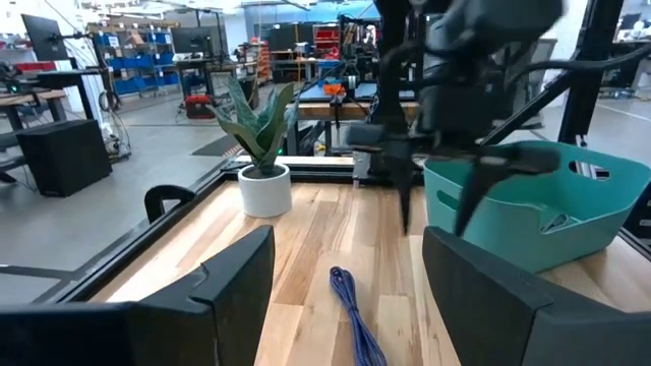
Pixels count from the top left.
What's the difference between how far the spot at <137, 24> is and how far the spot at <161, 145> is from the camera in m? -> 0.75 m.
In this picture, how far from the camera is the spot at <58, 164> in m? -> 2.73 m.
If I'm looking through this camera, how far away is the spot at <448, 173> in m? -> 0.51 m.
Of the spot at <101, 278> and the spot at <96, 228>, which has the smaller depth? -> The spot at <101, 278>.
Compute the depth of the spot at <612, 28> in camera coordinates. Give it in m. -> 0.55 m.
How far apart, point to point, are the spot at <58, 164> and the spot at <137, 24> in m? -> 3.13 m.
